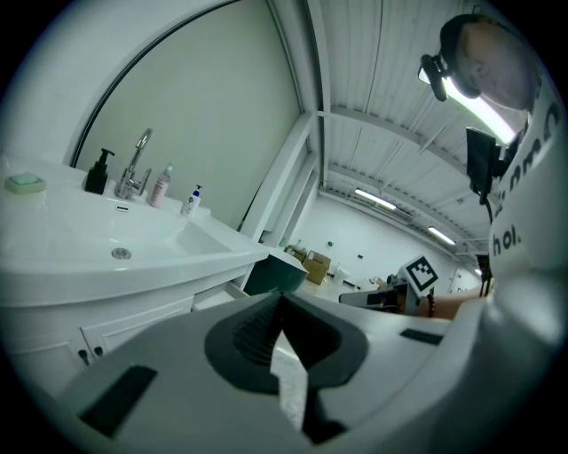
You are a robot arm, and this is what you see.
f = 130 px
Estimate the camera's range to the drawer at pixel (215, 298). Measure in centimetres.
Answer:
about 48.8 centimetres
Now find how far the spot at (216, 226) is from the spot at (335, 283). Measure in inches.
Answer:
about 135.3 inches
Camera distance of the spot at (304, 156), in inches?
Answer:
about 91.2 inches
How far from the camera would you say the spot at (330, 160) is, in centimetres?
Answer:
about 281.3 centimetres
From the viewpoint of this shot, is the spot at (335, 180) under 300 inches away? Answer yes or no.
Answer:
yes
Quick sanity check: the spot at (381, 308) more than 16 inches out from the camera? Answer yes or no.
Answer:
no
